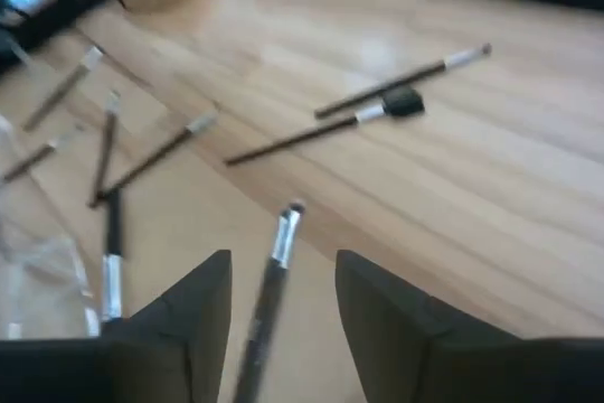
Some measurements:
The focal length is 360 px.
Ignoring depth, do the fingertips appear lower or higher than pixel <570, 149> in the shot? lower
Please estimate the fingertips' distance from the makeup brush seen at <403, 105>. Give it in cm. 20.3
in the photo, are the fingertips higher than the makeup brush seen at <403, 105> no
